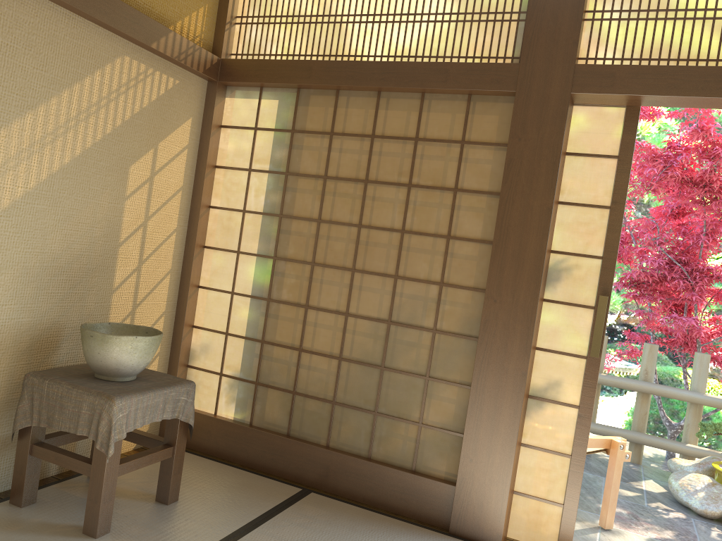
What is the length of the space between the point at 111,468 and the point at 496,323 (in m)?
1.85

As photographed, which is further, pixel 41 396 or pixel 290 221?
pixel 290 221

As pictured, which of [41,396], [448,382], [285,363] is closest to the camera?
[41,396]

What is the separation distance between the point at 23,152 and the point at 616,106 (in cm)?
277

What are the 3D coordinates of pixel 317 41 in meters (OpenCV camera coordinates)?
(-0.25, -1.32, 3.61)

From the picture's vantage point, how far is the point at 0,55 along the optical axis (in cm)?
258

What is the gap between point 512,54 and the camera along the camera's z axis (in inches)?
125

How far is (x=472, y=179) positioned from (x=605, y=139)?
2.21 ft

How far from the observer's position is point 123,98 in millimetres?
3210

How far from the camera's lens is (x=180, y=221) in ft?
12.3

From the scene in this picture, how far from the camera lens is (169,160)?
3586 millimetres

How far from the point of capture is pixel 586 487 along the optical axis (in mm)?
4502

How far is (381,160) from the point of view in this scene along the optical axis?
3436 mm

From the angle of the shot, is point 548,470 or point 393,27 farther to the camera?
point 393,27

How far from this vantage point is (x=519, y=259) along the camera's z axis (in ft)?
9.97

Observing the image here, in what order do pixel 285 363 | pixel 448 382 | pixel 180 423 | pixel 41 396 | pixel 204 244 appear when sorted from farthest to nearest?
pixel 204 244 → pixel 285 363 → pixel 448 382 → pixel 180 423 → pixel 41 396

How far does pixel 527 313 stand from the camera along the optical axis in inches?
119

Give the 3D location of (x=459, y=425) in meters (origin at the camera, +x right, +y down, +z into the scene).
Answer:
(0.51, 0.80, 3.22)

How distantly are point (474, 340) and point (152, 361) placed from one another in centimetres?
189

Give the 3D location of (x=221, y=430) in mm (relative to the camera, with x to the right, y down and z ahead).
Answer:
(-834, 956, 3726)

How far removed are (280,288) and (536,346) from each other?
1.47 m

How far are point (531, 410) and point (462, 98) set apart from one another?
1649 mm

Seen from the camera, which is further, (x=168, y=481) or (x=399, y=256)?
(x=399, y=256)
